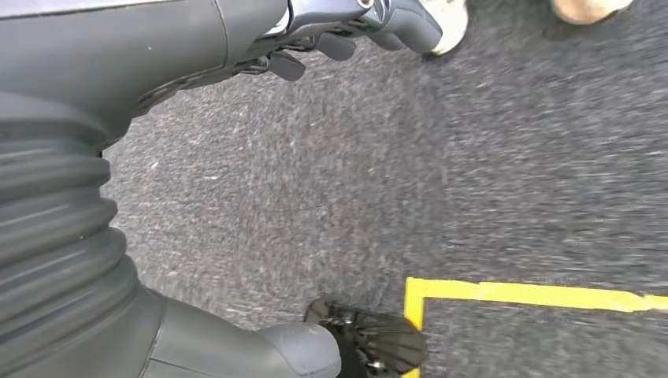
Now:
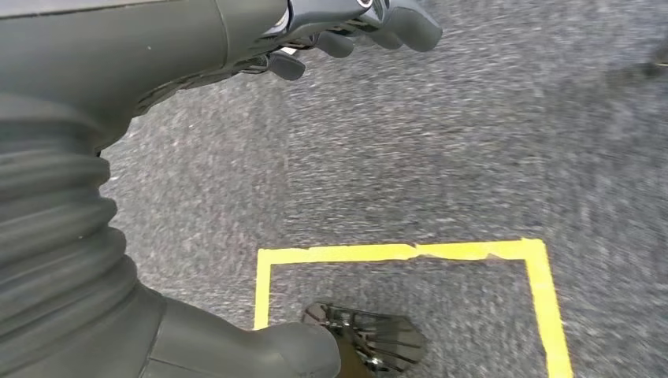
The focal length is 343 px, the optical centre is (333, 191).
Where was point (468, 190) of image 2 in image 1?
[491, 209]
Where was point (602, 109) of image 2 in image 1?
[643, 134]
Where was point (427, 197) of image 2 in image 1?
[447, 212]
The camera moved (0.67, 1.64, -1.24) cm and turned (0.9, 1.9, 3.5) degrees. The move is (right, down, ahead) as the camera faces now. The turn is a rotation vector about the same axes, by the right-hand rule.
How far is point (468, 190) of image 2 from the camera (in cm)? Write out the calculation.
In image 1: (491, 209)
Lens distortion: small
Without the rotation = (491, 209) rotated by (-0.9, -1.9, -3.5) degrees = (478, 205)
Disparity in y = 205 − 190 = 15 px
Pixels from centre = 205 − 191 = 14 px
Depth = (focal length × move down − pixels from centre × move ahead) ÷ disparity = (343 × 1.64 − 14 × (-1.24)) ÷ 15 = (562.52 − (-17.36)) ÷ 15 = 579.88 ÷ 15 = 38.7 cm
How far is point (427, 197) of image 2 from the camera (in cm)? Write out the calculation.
In image 1: (447, 212)
Lens distortion: small
Without the rotation = (447, 212) rotated by (-0.9, -1.9, -3.5) degrees = (436, 211)
Disparity in y = 211 − 197 = 14 px
Pixels from centre = 211 − 191 = 20 px
Depth = (focal length × move down − pixels from centre × move ahead) ÷ disparity = (343 × 1.64 − 20 × (-1.24)) ÷ 14 = (562.52 − (-24.8)) ÷ 14 = 587.32 ÷ 14 = 42.0 cm
